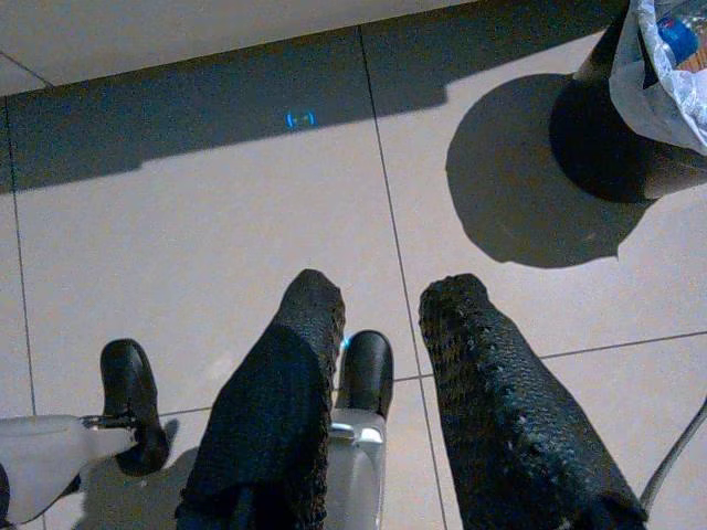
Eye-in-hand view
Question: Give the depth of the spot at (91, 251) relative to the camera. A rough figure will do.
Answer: The depth is 26 inches.

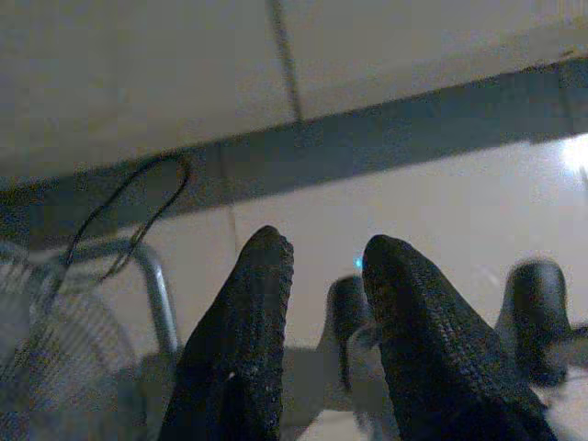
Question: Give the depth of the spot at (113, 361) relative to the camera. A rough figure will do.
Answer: The depth is 23 inches.

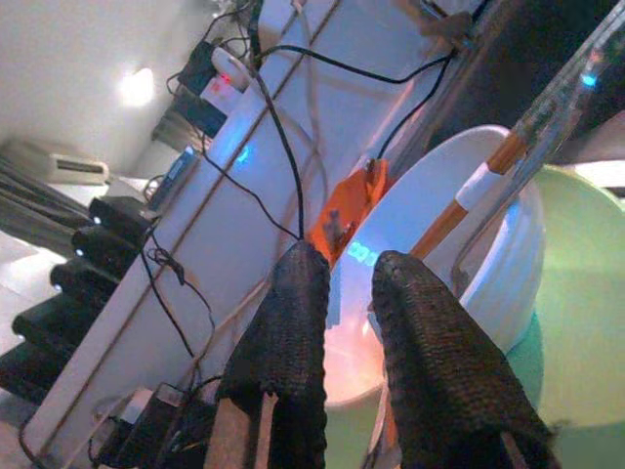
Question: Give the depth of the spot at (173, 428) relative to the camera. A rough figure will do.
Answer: The depth is 21 inches.

